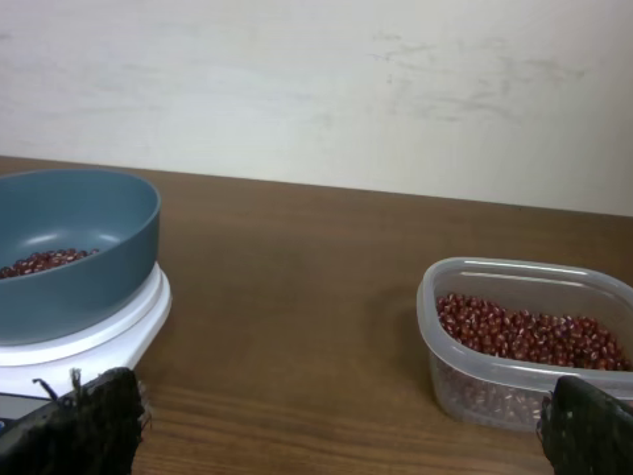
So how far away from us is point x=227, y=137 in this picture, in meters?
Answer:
0.622 meters
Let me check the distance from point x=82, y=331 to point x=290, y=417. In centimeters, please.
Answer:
15.2 centimeters
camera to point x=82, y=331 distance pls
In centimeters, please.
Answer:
29.9 centimeters
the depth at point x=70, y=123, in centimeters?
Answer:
65.4 centimeters
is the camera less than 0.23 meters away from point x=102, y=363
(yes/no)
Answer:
No
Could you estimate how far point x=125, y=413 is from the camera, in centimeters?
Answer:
9.3 centimeters
